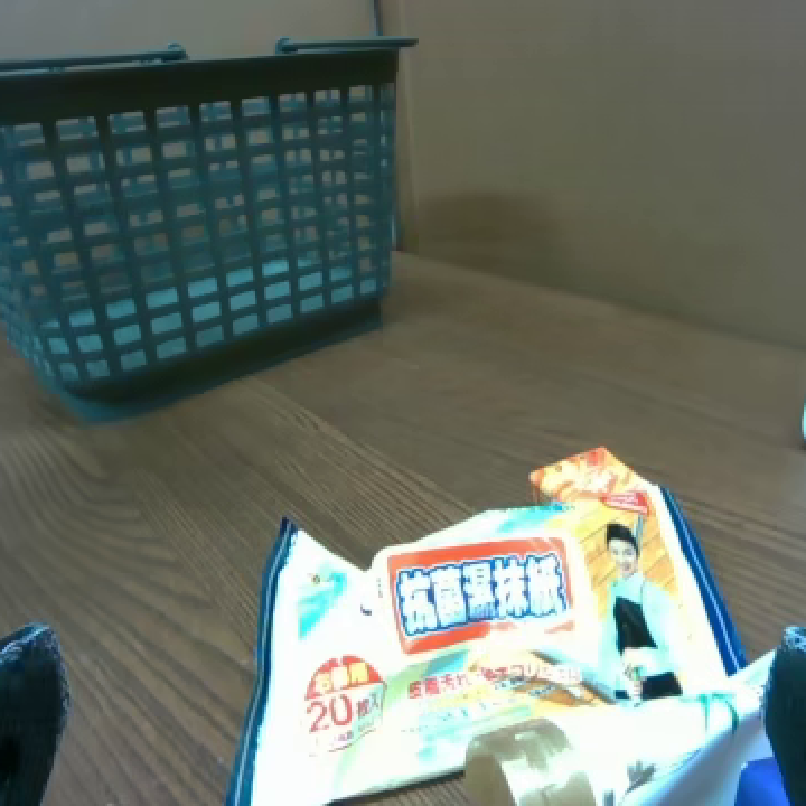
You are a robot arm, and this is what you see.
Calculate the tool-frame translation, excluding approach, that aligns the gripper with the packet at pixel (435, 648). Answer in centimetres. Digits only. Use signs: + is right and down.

[0.9, 14.9]

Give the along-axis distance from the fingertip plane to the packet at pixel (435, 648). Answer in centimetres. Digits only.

16.1

